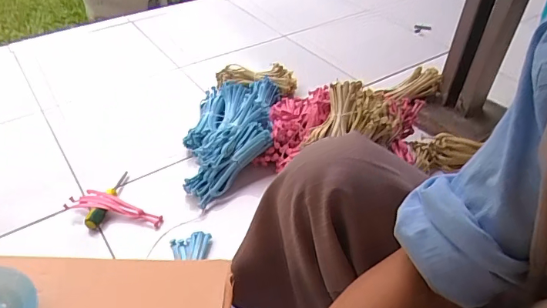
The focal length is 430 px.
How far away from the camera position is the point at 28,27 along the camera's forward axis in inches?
77.07

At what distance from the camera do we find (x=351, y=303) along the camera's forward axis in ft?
0.95

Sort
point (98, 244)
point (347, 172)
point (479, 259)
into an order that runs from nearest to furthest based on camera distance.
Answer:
point (479, 259) → point (347, 172) → point (98, 244)

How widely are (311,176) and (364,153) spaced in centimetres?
4.9

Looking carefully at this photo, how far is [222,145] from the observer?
883 mm

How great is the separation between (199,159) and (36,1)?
70.62 inches

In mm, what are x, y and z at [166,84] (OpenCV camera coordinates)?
(-314, -205, 1265)

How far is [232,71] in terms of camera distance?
113.5 centimetres

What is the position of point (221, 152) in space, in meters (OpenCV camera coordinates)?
(-0.106, -0.002, 0.877)

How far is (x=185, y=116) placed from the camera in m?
1.40

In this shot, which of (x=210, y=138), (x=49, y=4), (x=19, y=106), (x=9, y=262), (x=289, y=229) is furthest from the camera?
(x=49, y=4)

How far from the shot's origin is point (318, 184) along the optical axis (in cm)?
36.1

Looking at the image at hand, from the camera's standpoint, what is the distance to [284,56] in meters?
1.53

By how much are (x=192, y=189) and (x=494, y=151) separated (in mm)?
675

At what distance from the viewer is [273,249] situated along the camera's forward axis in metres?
0.46

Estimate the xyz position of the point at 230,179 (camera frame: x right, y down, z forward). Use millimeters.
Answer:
(-87, 52, 873)

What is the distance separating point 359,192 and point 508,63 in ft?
2.54

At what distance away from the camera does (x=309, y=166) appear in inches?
14.70

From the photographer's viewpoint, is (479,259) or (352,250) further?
(352,250)

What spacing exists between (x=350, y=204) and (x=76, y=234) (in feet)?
2.16

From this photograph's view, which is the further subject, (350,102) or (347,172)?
(350,102)

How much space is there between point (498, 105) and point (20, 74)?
131.0cm

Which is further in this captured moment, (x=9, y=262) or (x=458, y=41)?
(x=458, y=41)
